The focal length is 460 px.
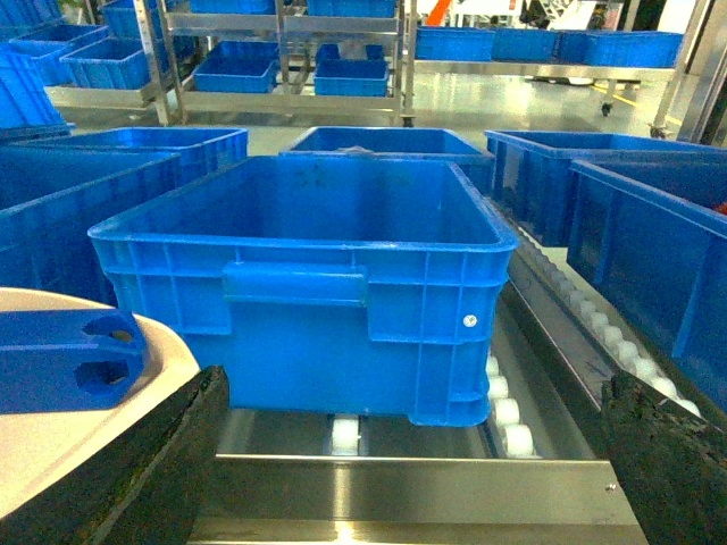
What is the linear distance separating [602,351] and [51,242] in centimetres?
58.6

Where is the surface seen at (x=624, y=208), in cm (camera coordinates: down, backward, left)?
(-9.9, -59.1, -32.9)

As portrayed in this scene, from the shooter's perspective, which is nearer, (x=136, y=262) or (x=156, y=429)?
(x=156, y=429)

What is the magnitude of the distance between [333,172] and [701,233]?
0.487 metres

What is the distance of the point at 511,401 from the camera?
420 mm

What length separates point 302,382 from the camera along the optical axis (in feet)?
1.224

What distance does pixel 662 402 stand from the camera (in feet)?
0.283

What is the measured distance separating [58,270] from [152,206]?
128 millimetres

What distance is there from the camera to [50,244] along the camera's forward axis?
0.434m

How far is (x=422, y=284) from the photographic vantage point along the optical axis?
1.065 feet

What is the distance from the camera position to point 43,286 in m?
0.429

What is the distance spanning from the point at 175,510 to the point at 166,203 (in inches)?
16.02

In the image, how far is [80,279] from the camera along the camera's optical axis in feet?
1.578

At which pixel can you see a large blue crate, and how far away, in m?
(308, 291), 0.318 m

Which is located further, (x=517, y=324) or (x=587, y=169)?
(x=587, y=169)

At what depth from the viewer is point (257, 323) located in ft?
1.144

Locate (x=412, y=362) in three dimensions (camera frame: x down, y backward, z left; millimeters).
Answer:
(62, -360, -32)

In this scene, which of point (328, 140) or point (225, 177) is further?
point (328, 140)
